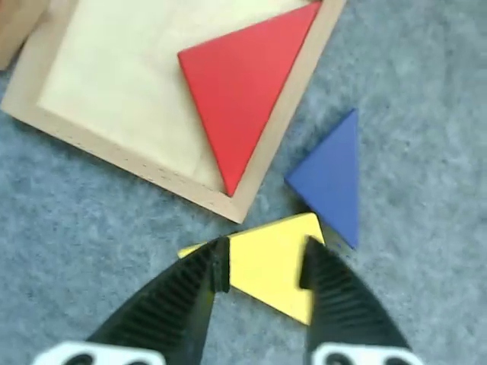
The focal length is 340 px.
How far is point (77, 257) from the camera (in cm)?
16.7
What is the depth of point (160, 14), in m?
0.157
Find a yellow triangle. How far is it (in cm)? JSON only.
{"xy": [266, 252], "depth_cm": 15.6}
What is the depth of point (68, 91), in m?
0.156
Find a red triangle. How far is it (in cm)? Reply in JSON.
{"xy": [237, 71], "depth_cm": 15.3}
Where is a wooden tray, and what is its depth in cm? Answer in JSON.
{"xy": [141, 141], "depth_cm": 15.8}
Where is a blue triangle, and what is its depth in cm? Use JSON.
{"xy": [325, 179], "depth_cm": 15.4}
